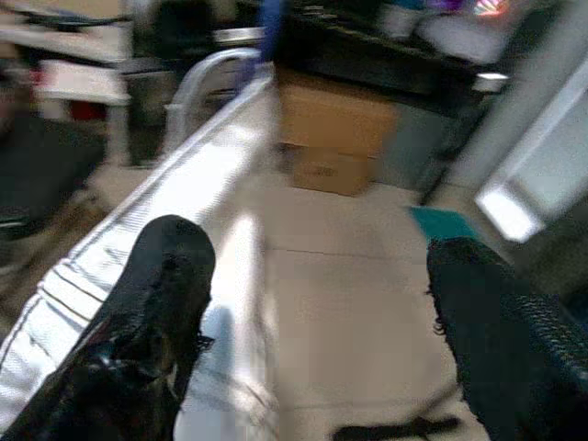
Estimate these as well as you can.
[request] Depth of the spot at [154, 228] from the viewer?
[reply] Around 8.7 cm
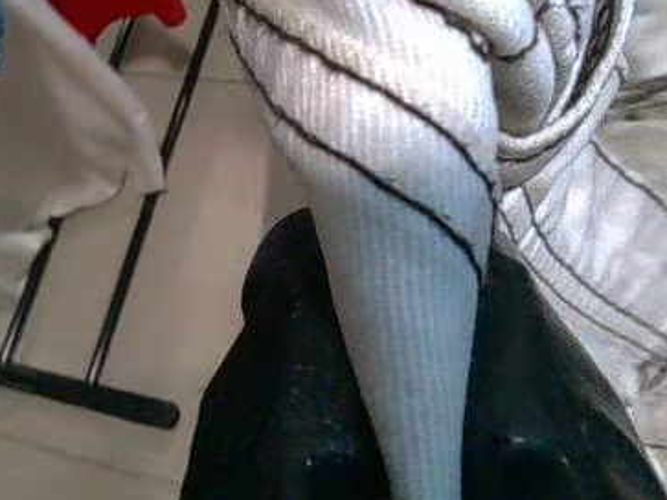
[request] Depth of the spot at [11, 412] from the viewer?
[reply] Around 96.3 cm
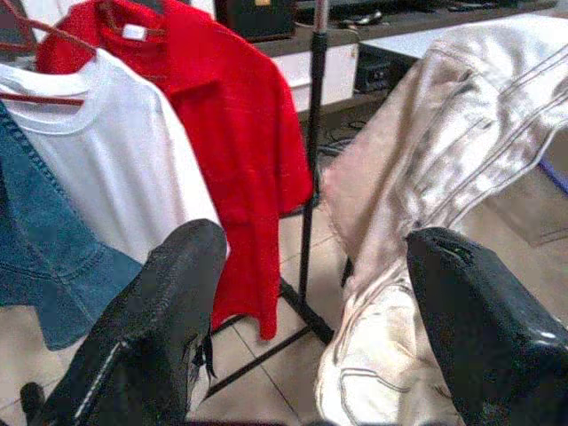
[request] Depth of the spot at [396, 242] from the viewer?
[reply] Around 36.2 cm
